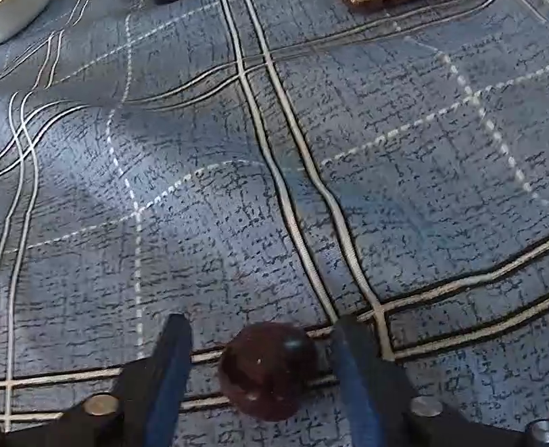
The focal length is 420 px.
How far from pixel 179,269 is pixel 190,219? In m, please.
0.019 m
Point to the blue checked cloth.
144,171
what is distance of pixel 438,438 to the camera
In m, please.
0.065 m
